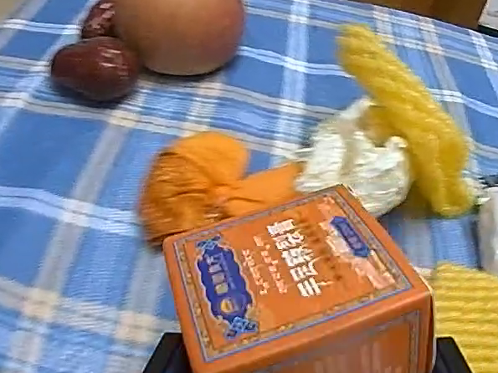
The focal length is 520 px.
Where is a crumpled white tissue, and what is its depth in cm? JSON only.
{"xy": [364, 163], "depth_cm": 19.3}
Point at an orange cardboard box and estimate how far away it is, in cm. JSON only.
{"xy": [305, 314], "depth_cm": 9.2}
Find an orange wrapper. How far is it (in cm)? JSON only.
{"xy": [201, 184], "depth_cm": 20.1}
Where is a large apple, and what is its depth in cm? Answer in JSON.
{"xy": [180, 17], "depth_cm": 24.4}
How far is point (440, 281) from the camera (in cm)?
20.1
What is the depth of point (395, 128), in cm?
20.0
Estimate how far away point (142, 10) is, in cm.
24.1
